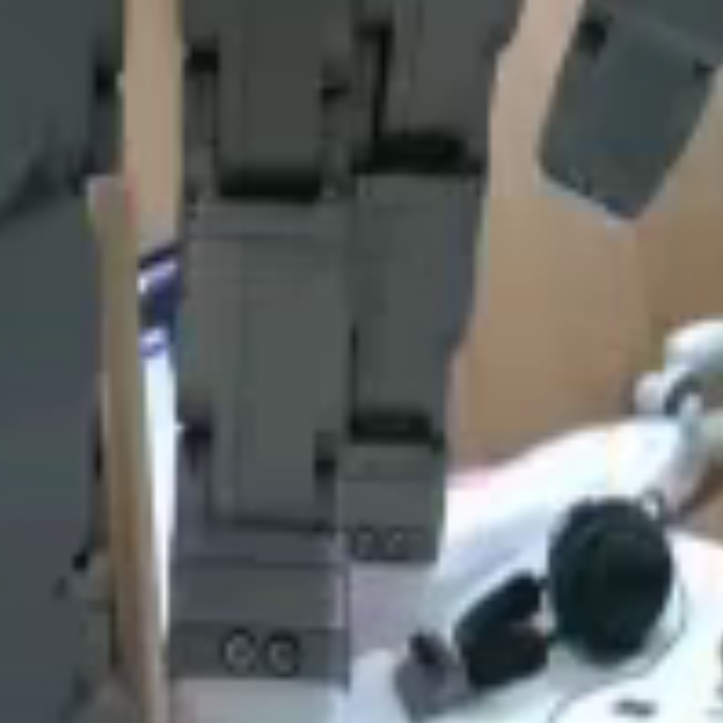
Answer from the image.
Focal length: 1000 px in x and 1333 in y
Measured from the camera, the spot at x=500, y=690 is 97.7 cm away.
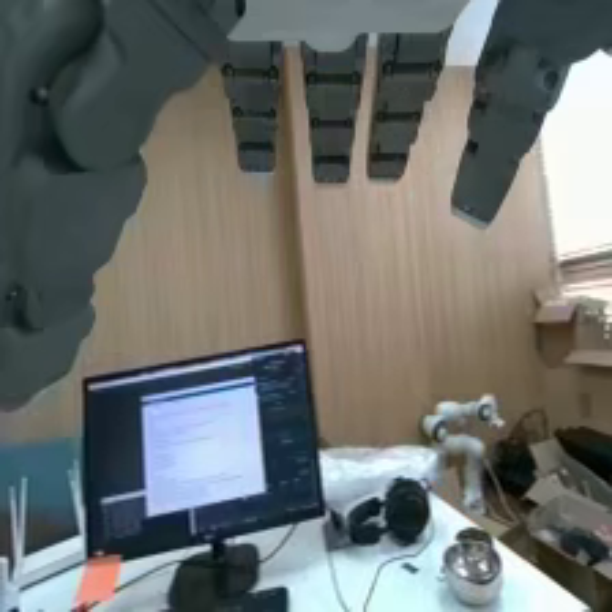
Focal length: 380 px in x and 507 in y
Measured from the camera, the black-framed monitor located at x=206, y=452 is 88.8 cm away.
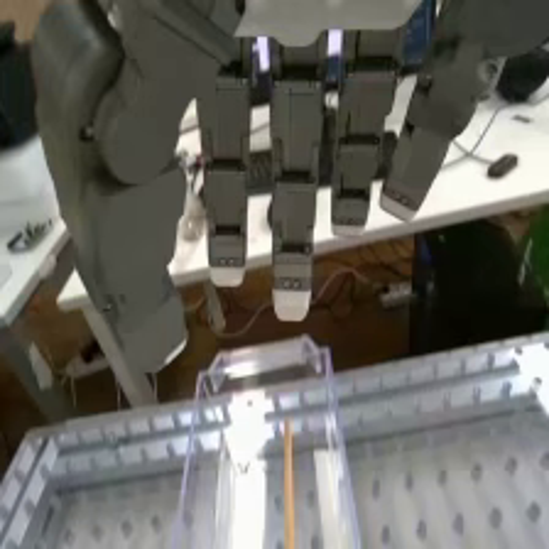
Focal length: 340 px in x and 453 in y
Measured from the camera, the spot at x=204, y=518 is 28.1 cm away.
